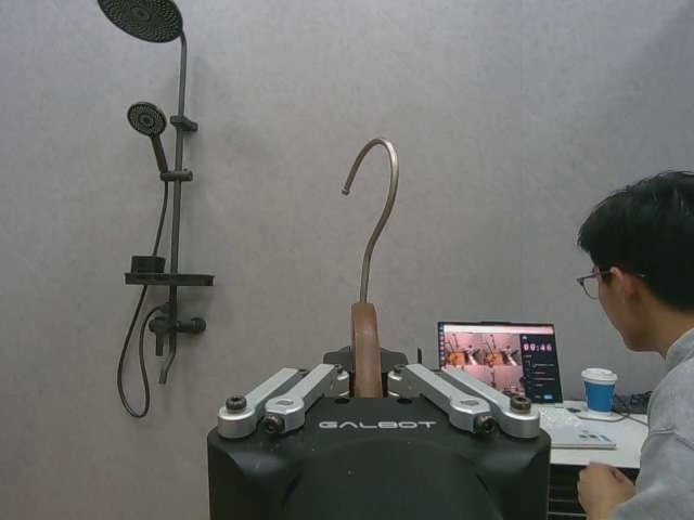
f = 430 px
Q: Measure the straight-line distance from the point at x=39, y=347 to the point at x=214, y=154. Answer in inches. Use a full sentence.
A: The estimated distance from the point at x=214, y=154 to the point at x=39, y=347 is 38.3 in.
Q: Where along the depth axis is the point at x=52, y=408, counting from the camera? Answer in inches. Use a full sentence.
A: In camera coordinates, the point at x=52, y=408 has a depth of 61.2 in.
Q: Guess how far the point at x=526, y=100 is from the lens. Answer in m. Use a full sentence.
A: Looking through the camera, the point at x=526, y=100 is about 1.441 m away.
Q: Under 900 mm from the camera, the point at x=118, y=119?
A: nope
